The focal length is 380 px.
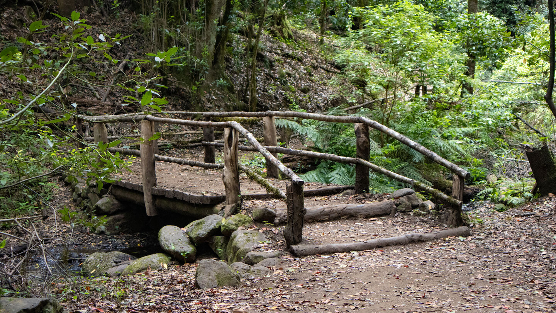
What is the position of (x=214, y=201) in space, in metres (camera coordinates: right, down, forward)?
(-0.90, 0.64, 5.41)

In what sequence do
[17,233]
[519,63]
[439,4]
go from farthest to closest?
[439,4]
[519,63]
[17,233]

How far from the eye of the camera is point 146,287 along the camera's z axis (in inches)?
149

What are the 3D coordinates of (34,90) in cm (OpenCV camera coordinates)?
(-604, -164, 948)

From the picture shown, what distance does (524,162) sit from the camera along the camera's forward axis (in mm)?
7887

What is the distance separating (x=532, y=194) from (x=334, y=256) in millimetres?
4079

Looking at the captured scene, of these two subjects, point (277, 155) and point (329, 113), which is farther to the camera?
point (329, 113)

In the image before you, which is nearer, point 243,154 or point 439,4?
point 243,154

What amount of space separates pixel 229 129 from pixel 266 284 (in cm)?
227

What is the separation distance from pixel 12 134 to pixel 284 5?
8423mm

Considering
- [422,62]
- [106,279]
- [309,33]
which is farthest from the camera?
[309,33]

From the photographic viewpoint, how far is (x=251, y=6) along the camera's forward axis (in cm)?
1179

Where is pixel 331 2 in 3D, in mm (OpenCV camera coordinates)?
(1643, -4748, 11852)

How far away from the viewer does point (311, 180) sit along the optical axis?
286 inches

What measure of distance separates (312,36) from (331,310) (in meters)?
17.5

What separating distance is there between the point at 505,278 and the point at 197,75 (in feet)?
32.6

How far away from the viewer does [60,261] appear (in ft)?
10.3

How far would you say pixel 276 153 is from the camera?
652 cm

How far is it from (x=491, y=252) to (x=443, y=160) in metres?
1.08

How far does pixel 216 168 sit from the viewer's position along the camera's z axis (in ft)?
22.3

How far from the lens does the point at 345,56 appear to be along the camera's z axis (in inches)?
353

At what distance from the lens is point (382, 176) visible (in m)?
7.67
